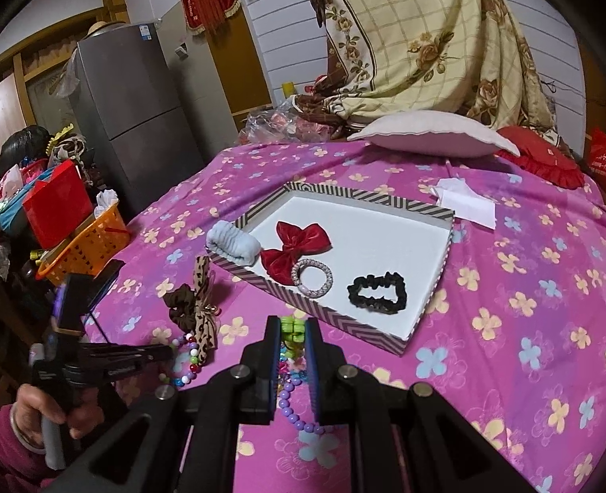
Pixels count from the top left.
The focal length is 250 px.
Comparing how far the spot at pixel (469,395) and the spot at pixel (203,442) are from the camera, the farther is the spot at pixel (469,395).
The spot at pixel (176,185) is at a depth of 136.0 cm.
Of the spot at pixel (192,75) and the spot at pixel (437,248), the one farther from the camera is the spot at pixel (192,75).
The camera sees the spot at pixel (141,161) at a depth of 110.0 cm.
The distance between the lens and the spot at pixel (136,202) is 114.3 cm.
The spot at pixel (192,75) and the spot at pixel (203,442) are 198.8 cm apart.
